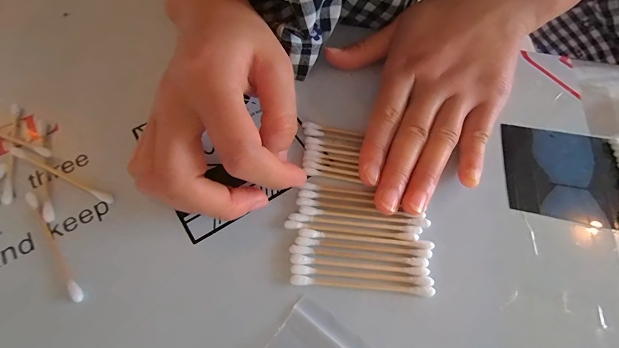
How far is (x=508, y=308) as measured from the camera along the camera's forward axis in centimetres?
15.3

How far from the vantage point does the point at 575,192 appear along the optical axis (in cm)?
18.1

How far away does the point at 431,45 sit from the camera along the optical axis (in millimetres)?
188

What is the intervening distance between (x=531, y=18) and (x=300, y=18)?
144 mm

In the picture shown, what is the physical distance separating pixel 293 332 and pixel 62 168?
16.4 centimetres

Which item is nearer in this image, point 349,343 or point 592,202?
point 349,343

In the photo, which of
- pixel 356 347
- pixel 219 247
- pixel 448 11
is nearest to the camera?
pixel 356 347

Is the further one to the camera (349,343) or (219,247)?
(219,247)

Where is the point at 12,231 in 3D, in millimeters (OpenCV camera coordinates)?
(-160, 31, 166)

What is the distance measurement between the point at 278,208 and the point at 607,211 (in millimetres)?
190

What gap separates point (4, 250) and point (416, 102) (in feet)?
0.786

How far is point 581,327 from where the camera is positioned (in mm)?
151

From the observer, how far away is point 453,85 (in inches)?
7.33

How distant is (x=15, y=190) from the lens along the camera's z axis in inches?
6.88

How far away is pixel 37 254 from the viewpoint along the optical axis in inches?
6.33

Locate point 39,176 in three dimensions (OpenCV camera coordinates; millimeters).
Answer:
(-158, 1, 180)

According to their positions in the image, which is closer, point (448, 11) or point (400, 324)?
point (400, 324)

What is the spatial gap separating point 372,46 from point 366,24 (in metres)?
0.042

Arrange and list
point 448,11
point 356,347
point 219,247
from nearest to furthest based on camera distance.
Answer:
point 356,347 → point 219,247 → point 448,11

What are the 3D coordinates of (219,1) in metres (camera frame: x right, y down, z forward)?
(-0.051, -0.098, 0.174)

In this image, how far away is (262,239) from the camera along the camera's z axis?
0.167 meters

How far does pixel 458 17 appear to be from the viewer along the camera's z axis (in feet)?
0.614

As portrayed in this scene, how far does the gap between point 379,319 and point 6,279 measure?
0.188 metres
